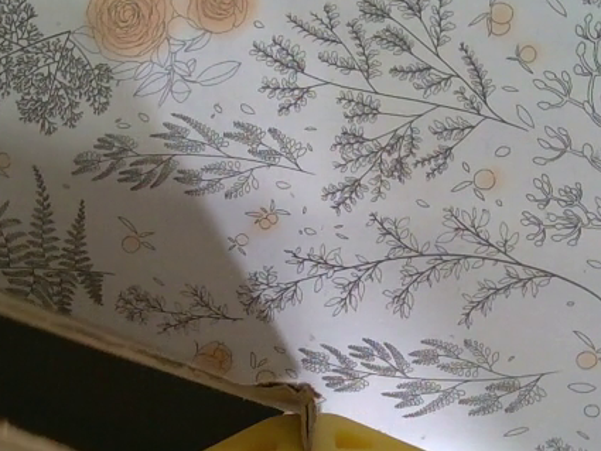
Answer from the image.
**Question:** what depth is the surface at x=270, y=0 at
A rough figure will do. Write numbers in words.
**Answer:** ten inches

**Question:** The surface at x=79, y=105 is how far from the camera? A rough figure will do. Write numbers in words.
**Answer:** ten inches

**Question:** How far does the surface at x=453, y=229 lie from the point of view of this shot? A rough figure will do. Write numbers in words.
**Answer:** nine inches

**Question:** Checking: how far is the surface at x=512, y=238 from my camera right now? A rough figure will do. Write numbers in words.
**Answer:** nine inches

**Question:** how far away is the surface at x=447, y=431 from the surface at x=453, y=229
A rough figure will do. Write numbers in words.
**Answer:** four inches

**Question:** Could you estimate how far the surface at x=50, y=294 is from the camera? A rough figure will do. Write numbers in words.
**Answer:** ten inches

